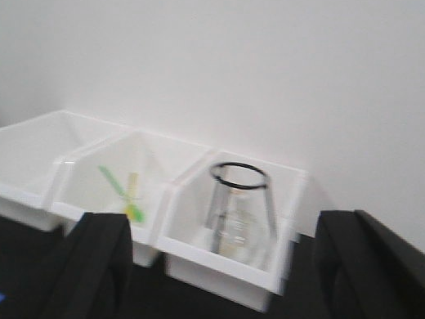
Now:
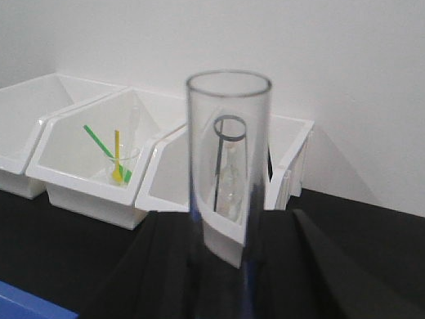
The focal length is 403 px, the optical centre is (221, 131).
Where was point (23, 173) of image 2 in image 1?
[43, 209]
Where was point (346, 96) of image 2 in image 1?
[337, 150]
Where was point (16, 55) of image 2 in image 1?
[27, 90]
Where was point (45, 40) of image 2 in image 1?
[58, 79]
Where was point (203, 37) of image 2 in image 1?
[211, 89]
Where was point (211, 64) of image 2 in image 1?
[216, 113]
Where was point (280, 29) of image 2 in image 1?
[282, 88]
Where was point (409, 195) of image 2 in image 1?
hidden
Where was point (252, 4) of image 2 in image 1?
[257, 65]
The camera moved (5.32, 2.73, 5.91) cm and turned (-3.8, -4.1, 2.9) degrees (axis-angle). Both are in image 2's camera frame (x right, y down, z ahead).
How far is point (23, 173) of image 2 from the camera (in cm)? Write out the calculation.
In image 1: (43, 209)
Lens distortion: small
Without the rotation = (43, 209) rotated by (3.8, 4.1, -2.9) degrees = (81, 188)
Shift in x = 81 − 23 = 58 px
Pixels from centre = 81 − 221 = -140 px
Depth = (focal length × move right − pixels from centre × move ahead) ÷ shift = (403 × 5.32 − (-140) × 5.91) ÷ 58 = (2143.96 − (-827.4)) ÷ 58 = 2971.36 ÷ 58 = 51.2 cm
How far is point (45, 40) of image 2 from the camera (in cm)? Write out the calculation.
In image 1: (58, 79)
Lens distortion: small
Without the rotation = (58, 79) rotated by (3.8, 4.1, -2.9) degrees = (86, 61)
Shift in x = 86 − 45 = 41 px
Pixels from centre = 86 − 221 = -135 px
Depth = (focal length × move right − pixels from centre × move ahead) ÷ shift = (403 × 5.32 − (-135) × 5.91) ÷ 41 = (2143.96 − (-797.85)) ÷ 41 = 2941.81 ÷ 41 = 71.8 cm
